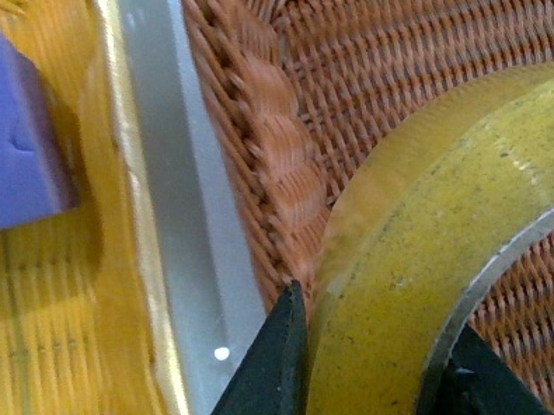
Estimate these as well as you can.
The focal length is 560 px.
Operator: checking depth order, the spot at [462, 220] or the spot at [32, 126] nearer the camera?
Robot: spot at [462, 220]
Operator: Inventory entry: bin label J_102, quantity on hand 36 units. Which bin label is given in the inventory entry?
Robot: Bin label J_102
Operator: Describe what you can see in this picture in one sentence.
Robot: A curved yellow-green object is at the dark gripper fingers over a brown woven surface, with a grey strip and a yellow ribbed area holding a purple block to the left.
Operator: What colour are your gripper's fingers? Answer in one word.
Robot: Black
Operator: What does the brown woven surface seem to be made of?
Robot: It seems to be made of wicker or a similar woven material.
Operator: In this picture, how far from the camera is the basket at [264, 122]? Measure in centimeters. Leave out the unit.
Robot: 18.2
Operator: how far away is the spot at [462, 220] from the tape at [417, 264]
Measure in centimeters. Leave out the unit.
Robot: 0.8
